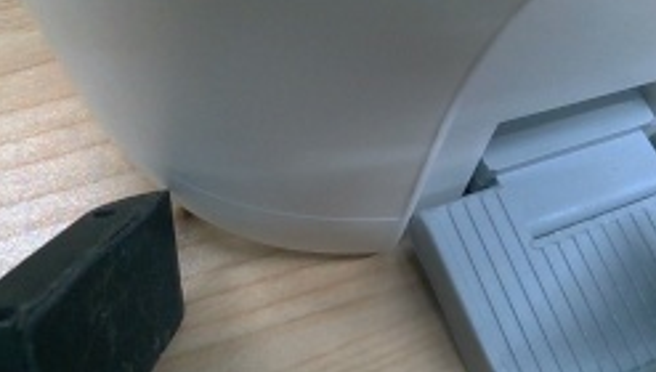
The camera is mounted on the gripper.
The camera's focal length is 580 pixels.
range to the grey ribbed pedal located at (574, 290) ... 3.7 inches
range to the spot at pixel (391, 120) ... 2.6 inches
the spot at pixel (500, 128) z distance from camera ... 4.1 inches
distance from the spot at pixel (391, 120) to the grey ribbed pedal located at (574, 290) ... 2.0 inches
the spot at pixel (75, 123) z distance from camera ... 4.7 inches
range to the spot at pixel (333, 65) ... 2.3 inches
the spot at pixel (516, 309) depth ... 3.6 inches
